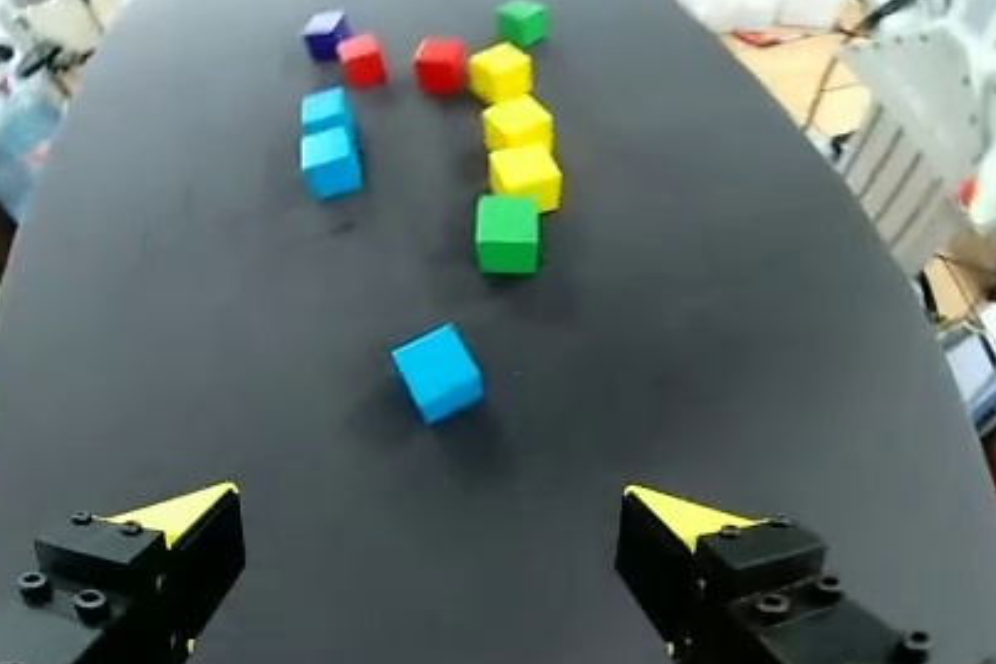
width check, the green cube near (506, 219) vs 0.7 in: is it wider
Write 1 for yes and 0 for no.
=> 1
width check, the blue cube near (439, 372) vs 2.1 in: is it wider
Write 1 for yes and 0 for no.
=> 0
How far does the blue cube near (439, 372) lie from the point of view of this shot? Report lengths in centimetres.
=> 22.9 cm
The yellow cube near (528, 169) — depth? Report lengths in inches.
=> 11.0 in
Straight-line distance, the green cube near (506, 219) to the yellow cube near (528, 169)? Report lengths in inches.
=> 1.5 in
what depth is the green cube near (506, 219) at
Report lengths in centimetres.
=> 26.5 cm
